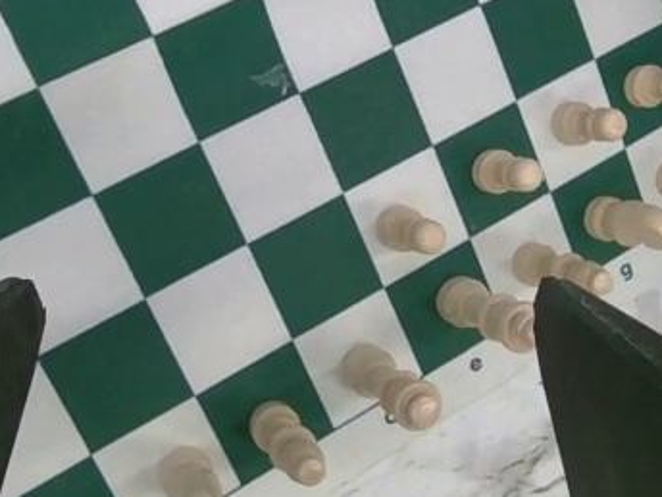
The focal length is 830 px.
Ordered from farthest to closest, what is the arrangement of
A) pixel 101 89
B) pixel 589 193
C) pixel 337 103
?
pixel 589 193, pixel 337 103, pixel 101 89

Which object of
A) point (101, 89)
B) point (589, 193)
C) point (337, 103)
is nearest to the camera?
point (101, 89)

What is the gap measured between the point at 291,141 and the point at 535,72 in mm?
96

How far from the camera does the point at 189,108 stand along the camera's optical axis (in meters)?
0.261

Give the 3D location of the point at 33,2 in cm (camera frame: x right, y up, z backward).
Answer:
(-8.8, 7.3, -24.0)

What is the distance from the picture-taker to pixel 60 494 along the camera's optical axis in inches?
10.55

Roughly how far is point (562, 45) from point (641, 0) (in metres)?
0.039

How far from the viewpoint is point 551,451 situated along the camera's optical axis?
1.091 ft

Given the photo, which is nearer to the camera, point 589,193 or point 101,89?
point 101,89

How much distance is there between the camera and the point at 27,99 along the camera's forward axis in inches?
9.60

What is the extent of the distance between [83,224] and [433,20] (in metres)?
0.136

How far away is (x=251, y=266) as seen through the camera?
0.277 m

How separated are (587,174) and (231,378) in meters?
0.153

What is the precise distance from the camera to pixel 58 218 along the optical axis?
25.4 centimetres

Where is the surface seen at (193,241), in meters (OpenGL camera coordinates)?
(-0.044, 0.003, -0.269)

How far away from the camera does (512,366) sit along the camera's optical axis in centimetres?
31.8

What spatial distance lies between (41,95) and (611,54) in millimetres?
205

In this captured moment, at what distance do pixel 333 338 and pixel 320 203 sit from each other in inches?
1.86

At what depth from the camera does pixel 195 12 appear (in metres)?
0.255

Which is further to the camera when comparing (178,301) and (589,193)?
(589,193)

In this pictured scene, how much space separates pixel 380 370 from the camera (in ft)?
0.917

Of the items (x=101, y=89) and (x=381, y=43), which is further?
(x=381, y=43)

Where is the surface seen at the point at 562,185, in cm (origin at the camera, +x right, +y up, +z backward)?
(8.7, 2.4, -31.2)
